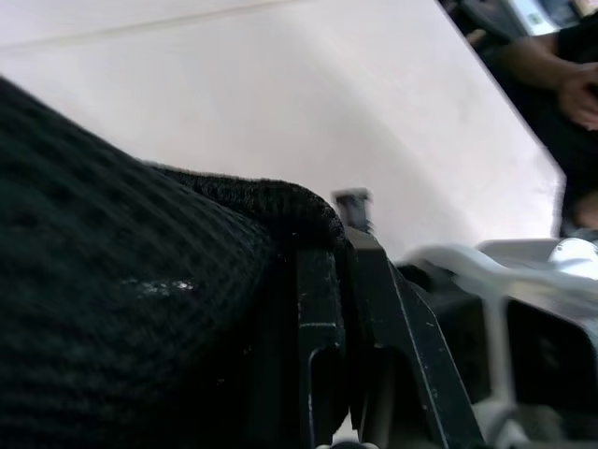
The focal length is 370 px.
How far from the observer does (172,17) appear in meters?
0.23

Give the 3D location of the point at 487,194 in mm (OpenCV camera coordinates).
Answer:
(204, -34, 399)

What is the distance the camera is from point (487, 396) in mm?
123

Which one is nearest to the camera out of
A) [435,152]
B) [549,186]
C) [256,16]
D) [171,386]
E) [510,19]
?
[171,386]

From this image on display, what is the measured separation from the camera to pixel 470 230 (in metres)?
0.35

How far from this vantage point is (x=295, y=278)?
0.07 meters

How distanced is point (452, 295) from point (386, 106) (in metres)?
0.25

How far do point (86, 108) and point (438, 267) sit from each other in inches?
6.88

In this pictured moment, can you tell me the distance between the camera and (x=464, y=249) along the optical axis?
0.15 m

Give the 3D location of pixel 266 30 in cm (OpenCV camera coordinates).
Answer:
(-2.5, -15.0, 28.1)

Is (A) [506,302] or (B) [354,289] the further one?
(A) [506,302]

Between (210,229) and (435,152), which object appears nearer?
(210,229)

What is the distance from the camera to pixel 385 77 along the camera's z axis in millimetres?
363

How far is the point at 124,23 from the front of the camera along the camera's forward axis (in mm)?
205

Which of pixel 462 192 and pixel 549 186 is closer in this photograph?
pixel 462 192

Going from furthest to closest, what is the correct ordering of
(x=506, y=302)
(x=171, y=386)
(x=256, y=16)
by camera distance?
(x=256, y=16), (x=506, y=302), (x=171, y=386)

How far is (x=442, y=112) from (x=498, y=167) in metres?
0.10

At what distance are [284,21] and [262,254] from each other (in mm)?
287

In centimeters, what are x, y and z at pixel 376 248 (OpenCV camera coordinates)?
(1.5, 0.5, 7.5)

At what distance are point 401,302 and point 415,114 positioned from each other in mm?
345

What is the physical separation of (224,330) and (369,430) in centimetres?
3.0

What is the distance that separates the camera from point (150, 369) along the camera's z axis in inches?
2.16

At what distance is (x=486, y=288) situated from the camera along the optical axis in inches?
5.16
